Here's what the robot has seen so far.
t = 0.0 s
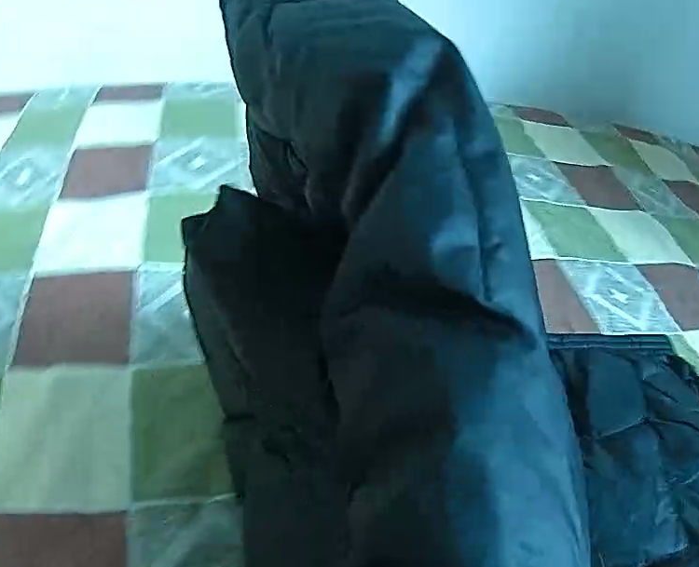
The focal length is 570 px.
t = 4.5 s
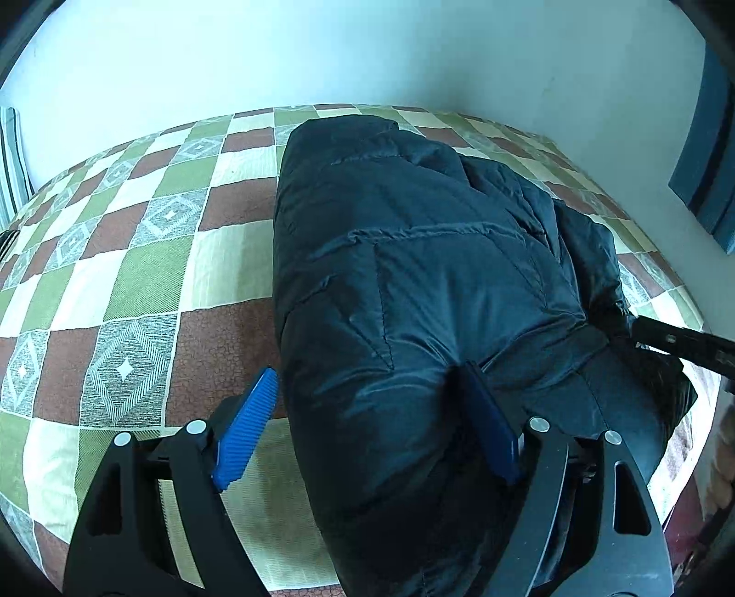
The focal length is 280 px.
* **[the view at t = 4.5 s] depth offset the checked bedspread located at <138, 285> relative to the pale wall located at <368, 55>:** -31.7 cm.
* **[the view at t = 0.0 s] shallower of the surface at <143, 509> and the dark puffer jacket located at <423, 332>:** The dark puffer jacket located at <423, 332>.
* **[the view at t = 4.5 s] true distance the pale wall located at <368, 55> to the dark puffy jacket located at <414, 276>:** 73.7 cm.
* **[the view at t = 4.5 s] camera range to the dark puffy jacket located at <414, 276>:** 12.3 cm.
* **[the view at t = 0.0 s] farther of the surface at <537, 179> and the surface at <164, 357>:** The surface at <537, 179>.
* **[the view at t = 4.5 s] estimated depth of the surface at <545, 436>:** 6.0 cm.
